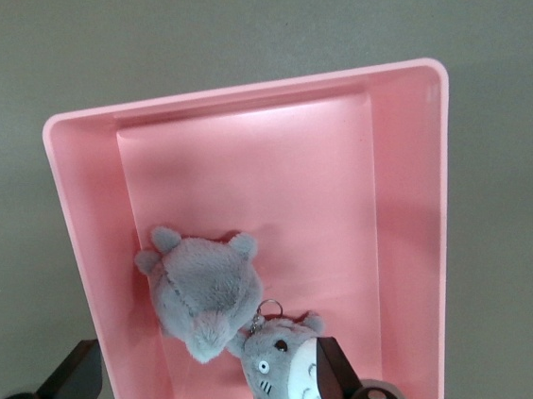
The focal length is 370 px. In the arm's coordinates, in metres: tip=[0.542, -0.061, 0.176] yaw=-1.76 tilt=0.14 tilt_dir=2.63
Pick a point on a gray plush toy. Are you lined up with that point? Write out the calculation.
Gray plush toy: at (206, 286)
Where the gripper would land: (227, 228)
Gap right in the image ~ -0.013 m
Gap up in the image ~ -0.026 m
Image right, in the arm's axes = (cos(yaw), sin(yaw)) = (cos(-1.76), sin(-1.76)) = (-0.188, -0.982)
Image up, in the arm's axes = (-sin(yaw), cos(yaw)) = (0.982, -0.188)
Move = gap right * image right + gap up * image up = -0.013 * (-0.188, -0.982) + (-0.026) * (0.982, -0.188) = (-0.023, 0.018) m
Target = tip + move = (0.542, -0.061) + (-0.023, 0.018) = (0.519, -0.043) m
Distance to move = sqrt((-0.023)**2 + 0.018**2) = 0.029 m
Lined up (within 0.02 m)? 0.029 >= 0.02, so no
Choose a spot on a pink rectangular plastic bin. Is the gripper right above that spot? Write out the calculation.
Pink rectangular plastic bin: at (323, 165)
Where the gripper would land: (227, 228)
Gap right in the image ~ 0.084 m
Gap up in the image ~ 0.058 m
Image right, in the arm's axes = (cos(yaw), sin(yaw)) = (cos(-1.76), sin(-1.76)) = (-0.188, -0.982)
Image up, in the arm's axes = (-sin(yaw), cos(yaw)) = (0.982, -0.188)
Move = gap right * image right + gap up * image up = 0.084 * (-0.188, -0.982) + 0.058 * (0.982, -0.188) = (0.041, -0.093) m
Target = tip + move = (0.542, -0.061) + (0.041, -0.093) = (0.583, -0.154) m
Distance to move = sqrt(0.041**2 + (-0.093)**2) = 0.102 m
Lined up (within 0.02 m)? 0.102 >= 0.02, so no
